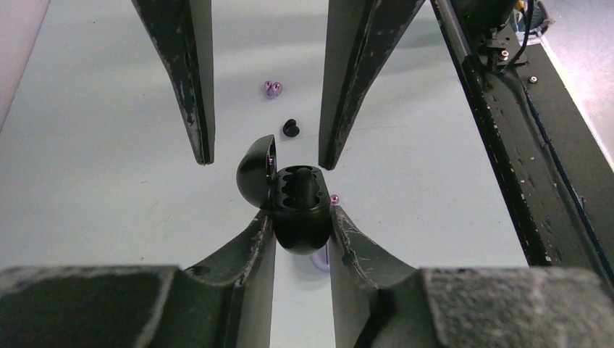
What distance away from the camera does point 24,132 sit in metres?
0.470

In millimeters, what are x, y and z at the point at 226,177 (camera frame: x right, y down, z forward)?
(-110, 5, 419)

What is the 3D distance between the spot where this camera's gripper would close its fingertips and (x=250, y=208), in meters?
0.262

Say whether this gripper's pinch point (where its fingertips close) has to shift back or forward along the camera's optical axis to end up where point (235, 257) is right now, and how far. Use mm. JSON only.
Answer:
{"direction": "back", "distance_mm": 62}

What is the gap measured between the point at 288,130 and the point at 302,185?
12.38 inches

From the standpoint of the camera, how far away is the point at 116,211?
1.339 ft

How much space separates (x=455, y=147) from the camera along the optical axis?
0.421 meters

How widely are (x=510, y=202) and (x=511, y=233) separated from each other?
0.042m

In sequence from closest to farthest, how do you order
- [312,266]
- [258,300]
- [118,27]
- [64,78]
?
1. [258,300]
2. [312,266]
3. [64,78]
4. [118,27]

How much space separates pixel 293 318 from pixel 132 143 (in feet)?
1.093

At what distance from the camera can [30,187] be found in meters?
0.430

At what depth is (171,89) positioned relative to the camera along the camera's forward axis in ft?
1.604

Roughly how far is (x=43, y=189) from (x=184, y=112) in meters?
0.458

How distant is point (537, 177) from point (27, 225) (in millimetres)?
665

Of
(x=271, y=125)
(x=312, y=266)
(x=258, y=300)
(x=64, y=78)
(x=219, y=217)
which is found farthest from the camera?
(x=64, y=78)

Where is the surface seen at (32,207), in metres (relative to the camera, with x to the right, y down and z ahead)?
(-0.374, 0.045, 0.417)

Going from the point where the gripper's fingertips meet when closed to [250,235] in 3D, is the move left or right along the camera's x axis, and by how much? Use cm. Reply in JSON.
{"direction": "left", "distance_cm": 1.8}

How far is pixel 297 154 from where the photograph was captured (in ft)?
1.408

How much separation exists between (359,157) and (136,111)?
34.5 centimetres

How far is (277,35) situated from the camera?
525 millimetres

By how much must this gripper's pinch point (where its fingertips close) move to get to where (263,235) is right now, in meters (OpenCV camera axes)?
(-0.014, 0.002, -0.043)

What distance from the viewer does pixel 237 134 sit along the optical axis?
447 mm

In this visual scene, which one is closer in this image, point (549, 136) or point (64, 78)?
point (549, 136)

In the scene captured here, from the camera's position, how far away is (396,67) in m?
0.484

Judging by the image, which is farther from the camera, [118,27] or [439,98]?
[118,27]

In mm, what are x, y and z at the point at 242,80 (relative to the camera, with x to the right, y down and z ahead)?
(-104, -147, 488)

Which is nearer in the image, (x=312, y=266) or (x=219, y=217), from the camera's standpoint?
(x=312, y=266)
